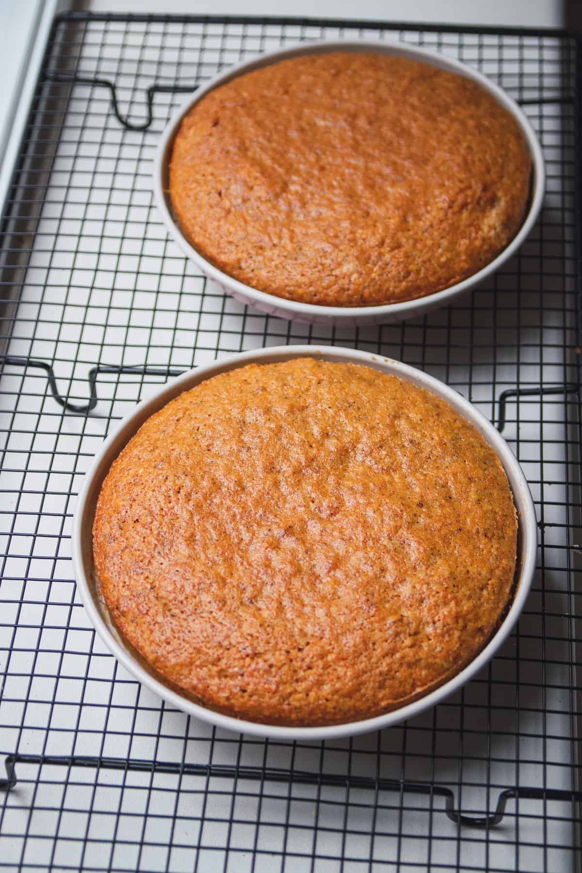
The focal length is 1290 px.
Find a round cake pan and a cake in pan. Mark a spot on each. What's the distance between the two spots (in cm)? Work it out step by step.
Round cake pan: at (275, 356), depth ≈ 65.0 cm
Cake in pan: at (306, 543), depth ≈ 58.4 cm
Gap in the image plane ≈ 9.0 cm
Depth gap = 65.0 - 58.4 = 6.6 cm
Straight-line distance = sqrt(gap in the image plane^2 + depth gap^2) = sqrt(9.0^2 + 6.6^2) = 11.2 cm
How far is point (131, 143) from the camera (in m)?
0.784
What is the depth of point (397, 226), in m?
0.673
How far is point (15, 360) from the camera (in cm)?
69.8
